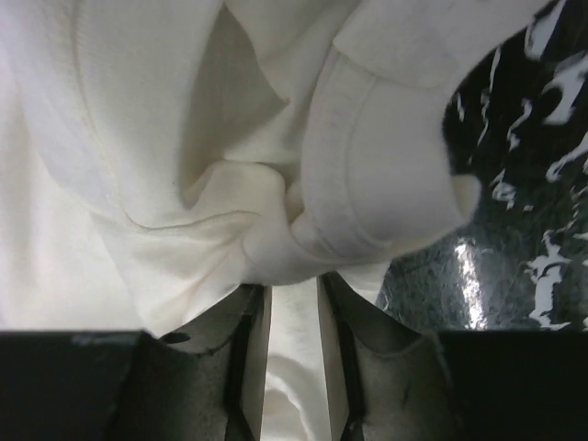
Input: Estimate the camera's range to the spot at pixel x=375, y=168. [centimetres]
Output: About 11.6 centimeters from the camera.
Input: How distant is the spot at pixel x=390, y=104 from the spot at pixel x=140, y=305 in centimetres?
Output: Around 13.1 centimeters, point to point.
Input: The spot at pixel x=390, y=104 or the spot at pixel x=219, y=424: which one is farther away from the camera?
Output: My answer is the spot at pixel x=390, y=104.
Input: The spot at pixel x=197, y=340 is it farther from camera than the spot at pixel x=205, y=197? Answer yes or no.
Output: No
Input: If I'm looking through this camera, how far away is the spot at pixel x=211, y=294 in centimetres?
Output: Roughly 15.5 centimeters.
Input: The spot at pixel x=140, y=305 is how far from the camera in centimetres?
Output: Approximately 15.8 centimeters.
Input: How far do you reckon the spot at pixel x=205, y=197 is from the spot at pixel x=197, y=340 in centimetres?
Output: 8.1 centimeters
